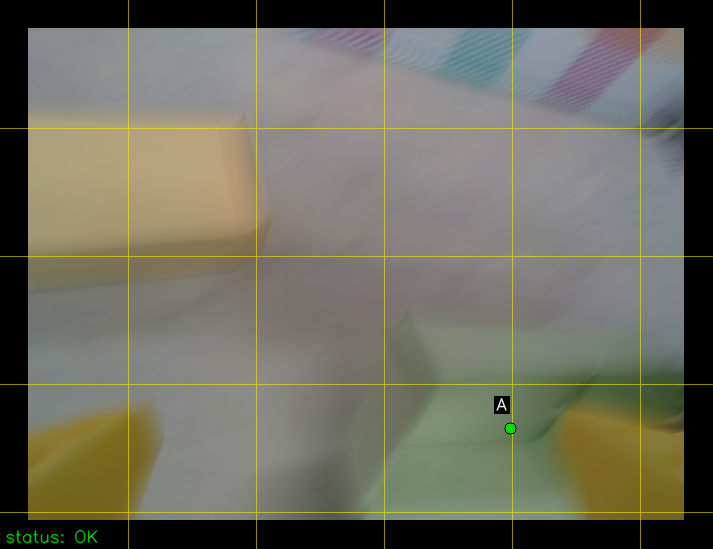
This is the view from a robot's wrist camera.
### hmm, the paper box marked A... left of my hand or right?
Right.

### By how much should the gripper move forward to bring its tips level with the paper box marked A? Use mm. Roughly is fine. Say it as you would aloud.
One hundred fifteen millimetres.

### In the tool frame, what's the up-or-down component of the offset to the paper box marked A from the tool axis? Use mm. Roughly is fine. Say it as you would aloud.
Down by one hundred twenty-three millimetres.

